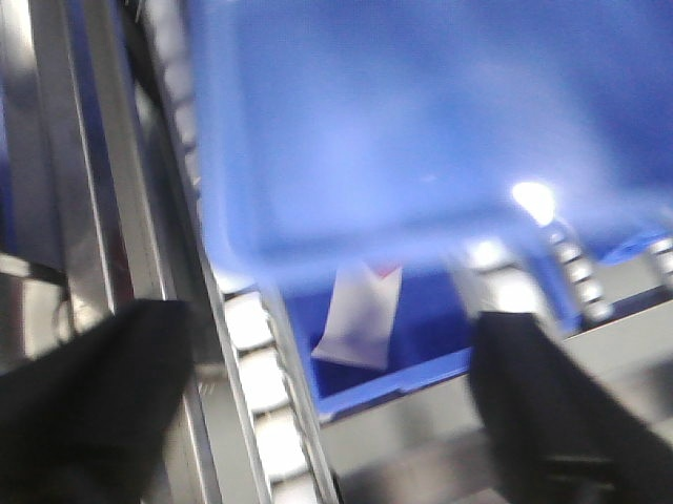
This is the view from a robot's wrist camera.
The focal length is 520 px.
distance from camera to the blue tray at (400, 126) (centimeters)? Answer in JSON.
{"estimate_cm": 34.0}
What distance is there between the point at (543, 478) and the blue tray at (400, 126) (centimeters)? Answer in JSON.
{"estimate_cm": 28.3}
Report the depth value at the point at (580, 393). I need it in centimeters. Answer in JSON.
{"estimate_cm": 8.8}
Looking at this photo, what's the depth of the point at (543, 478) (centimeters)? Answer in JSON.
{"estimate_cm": 7.8}
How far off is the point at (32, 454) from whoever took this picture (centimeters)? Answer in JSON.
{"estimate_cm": 7.1}
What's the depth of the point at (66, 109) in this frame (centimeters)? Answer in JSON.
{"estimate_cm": 34.8}
